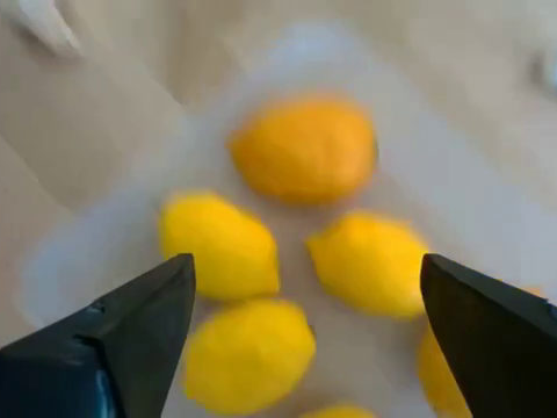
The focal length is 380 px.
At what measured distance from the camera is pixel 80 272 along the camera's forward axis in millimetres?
221

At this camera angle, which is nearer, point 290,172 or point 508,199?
point 290,172

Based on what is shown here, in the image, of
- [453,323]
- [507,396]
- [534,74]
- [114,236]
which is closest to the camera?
[507,396]

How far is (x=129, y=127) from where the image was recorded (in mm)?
236

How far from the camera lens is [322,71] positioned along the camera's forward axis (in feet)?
0.798

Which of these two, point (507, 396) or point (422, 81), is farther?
point (422, 81)

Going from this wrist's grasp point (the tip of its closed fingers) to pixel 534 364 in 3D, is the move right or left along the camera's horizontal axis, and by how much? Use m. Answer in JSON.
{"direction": "right", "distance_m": 0.038}

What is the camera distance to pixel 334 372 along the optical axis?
0.700 ft

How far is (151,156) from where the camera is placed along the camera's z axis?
0.233 meters

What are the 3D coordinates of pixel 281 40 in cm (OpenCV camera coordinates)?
(0.2, -11.0, 24.6)

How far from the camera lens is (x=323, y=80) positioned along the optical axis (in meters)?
0.242

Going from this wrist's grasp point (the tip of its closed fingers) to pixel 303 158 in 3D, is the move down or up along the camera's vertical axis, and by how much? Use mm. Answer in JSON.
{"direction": "up", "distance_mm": 43}

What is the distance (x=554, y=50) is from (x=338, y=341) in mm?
234

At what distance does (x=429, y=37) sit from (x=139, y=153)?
0.202 meters

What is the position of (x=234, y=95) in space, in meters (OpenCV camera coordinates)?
(-0.027, -0.072, 0.240)

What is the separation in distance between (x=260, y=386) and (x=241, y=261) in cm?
5.7

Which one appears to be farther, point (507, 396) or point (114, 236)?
point (114, 236)

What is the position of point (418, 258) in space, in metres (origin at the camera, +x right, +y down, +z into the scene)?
(0.068, 0.024, 0.183)

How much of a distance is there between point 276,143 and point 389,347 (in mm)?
132

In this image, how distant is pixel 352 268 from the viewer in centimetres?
18.7

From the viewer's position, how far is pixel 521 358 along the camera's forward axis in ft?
0.243

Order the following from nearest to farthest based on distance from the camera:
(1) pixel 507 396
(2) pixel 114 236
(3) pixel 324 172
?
(1) pixel 507 396, (3) pixel 324 172, (2) pixel 114 236

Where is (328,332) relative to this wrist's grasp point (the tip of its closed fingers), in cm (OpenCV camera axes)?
(1.8, 5.2, 10.8)

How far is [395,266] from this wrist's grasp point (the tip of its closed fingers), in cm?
8.5

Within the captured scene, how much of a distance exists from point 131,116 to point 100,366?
0.204m

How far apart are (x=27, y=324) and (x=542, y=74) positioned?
35.4cm

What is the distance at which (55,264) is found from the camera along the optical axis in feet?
0.728
